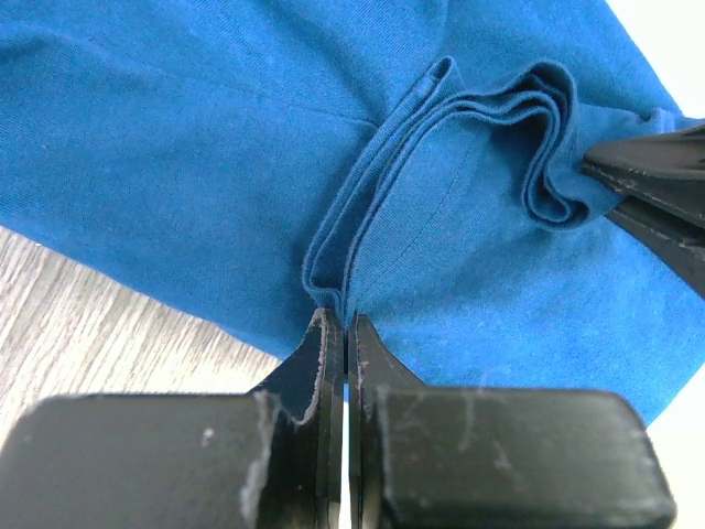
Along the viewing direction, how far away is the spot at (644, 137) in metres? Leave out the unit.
0.14

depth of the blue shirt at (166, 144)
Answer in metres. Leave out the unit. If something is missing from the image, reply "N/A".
0.13

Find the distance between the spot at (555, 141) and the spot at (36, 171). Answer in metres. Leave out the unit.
0.16

